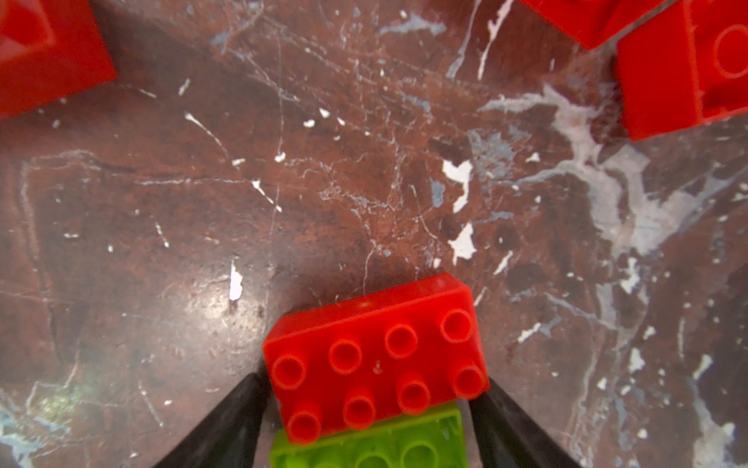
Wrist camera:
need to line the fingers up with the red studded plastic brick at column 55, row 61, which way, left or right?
left
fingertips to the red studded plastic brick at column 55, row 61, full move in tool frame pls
left: 8.4 cm; up: 9.5 cm; forward: 2.5 cm
